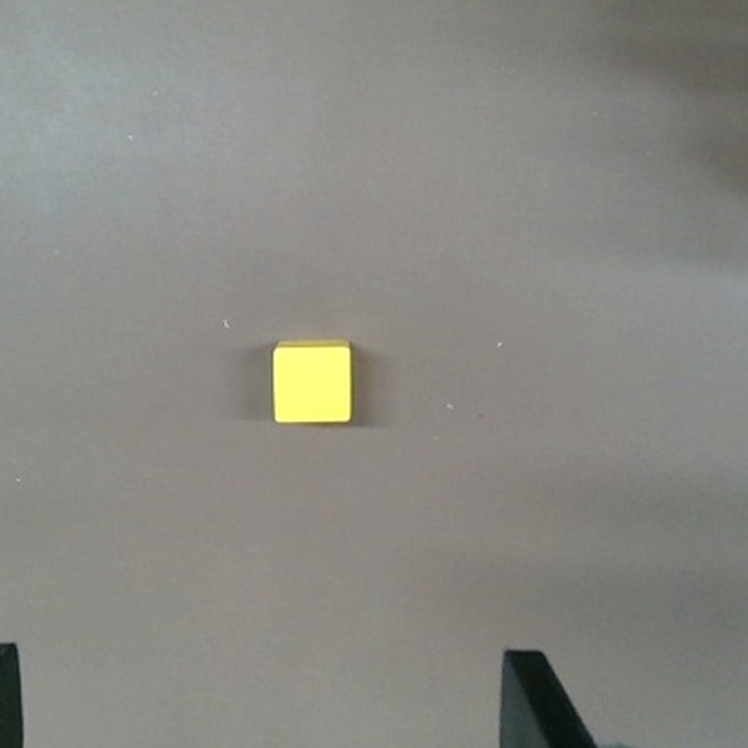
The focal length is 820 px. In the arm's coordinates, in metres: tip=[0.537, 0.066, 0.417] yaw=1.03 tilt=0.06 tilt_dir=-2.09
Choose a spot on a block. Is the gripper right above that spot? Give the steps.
Block: pixel (310, 367)
Spot straight below the gripper: (338, 397)
Offset right in the image ≈ -0.018 m
Offset up in the image ≈ 0.020 m
Image right, in the arm's axes = (cos(yaw), sin(yaw)) = (cos(1.03), sin(1.03)) = (0.515, 0.857)
Image up, in the arm's axes = (-sin(yaw), cos(yaw)) = (-0.857, 0.515)
Move = offset right × image right + offset up × image up = -0.018 × (0.515, 0.857) + 0.020 × (-0.857, 0.515) = (-0.026, -0.005) m
New position = tip + move = (0.537, 0.066) + (-0.026, -0.005) = (0.511, 0.061) m
Length of the move = √((-0.026)² + (-0.005)²) = 0.026 m
Lined up (within 0.02 m)? 0.026 ≥ 0.02, so no
